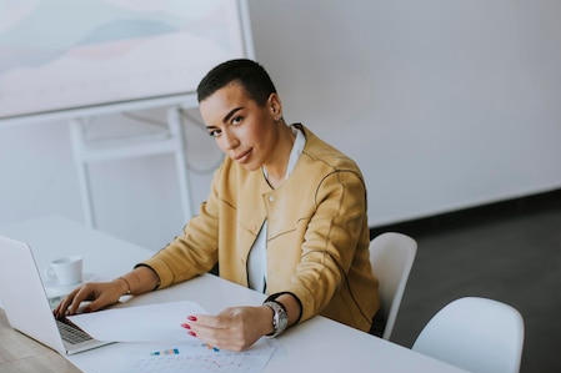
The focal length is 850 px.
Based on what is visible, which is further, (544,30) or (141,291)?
(544,30)

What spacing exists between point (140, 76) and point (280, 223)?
2160 mm

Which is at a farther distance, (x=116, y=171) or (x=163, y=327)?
(x=116, y=171)

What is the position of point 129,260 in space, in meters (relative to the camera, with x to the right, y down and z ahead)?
(-0.42, 0.21, 2.37)

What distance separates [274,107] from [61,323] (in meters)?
0.71

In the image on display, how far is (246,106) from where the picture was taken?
2.00m

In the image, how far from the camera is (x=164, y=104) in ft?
13.1

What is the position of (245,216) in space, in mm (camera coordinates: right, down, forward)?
(-87, 75, 2130)

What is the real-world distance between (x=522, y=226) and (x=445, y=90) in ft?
3.06

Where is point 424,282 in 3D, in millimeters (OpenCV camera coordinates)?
(684, 458, 4122)

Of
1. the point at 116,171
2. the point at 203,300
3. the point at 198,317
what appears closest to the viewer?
the point at 198,317

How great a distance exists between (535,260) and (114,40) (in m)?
2.31

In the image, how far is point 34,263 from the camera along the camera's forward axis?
1591 mm

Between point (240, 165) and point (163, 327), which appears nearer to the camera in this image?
point (163, 327)

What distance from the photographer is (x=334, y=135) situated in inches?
198

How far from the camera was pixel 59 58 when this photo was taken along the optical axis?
393 centimetres

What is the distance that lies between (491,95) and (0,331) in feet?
13.3

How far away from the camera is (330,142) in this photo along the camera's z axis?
4998mm

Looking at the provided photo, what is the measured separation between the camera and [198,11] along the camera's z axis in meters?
3.97

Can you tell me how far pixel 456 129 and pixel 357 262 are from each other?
3.43 m

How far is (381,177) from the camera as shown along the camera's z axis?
5159mm

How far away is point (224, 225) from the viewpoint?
2.20 m

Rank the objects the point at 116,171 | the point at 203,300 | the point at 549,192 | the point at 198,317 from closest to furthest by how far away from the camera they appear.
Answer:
the point at 198,317 < the point at 203,300 < the point at 116,171 < the point at 549,192
